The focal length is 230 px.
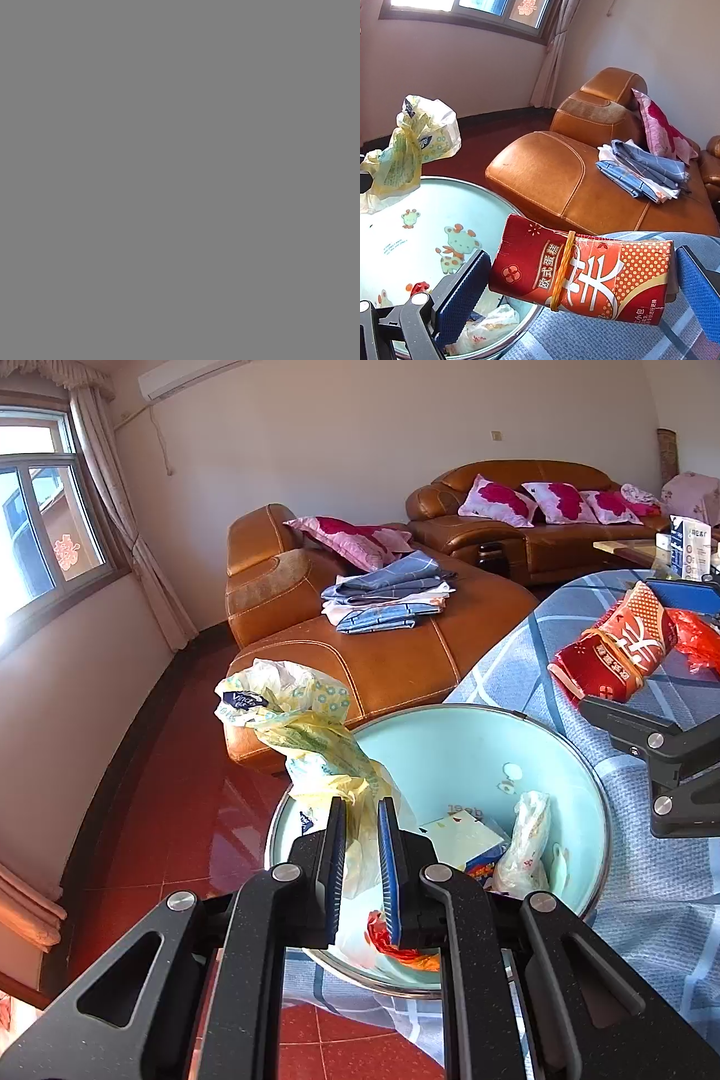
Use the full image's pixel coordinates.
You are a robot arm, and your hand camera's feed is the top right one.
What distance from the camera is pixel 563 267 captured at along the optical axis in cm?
10.7

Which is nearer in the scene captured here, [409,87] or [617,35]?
[409,87]

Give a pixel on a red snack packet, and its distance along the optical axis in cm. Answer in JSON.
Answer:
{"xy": [582, 277], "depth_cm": 10.2}

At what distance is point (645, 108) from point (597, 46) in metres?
1.460

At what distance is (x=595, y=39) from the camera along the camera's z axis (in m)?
2.257

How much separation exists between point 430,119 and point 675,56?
2588mm

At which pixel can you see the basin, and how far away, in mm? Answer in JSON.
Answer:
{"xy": [405, 239], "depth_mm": 281}

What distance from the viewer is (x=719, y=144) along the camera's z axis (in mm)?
1746

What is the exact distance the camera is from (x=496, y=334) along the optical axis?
0.192 m

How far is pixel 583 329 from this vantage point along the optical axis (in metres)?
0.144

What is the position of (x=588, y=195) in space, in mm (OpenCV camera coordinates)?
(171, 55, 811)

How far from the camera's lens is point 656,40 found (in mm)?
1937

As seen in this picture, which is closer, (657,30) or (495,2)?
(495,2)

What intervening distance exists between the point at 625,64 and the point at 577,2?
0.921m

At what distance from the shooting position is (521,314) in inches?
8.71

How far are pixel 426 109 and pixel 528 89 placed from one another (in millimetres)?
2440

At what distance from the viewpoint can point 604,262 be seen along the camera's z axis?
4.03 inches

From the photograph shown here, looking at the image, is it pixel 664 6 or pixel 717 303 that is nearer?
pixel 717 303

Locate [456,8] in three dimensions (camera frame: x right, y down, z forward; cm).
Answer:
(-64.8, -118.2, 122.3)
